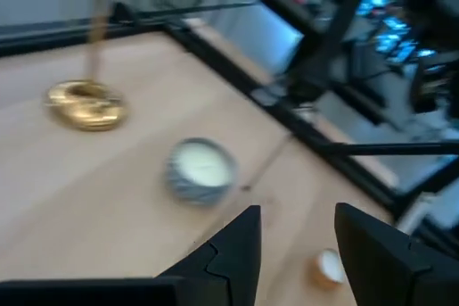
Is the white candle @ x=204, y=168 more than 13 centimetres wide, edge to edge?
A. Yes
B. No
B
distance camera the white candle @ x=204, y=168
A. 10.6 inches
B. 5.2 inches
A
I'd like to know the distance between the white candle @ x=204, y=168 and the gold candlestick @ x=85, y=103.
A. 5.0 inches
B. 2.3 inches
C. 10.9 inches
A
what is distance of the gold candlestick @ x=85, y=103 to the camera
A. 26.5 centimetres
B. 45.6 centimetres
A
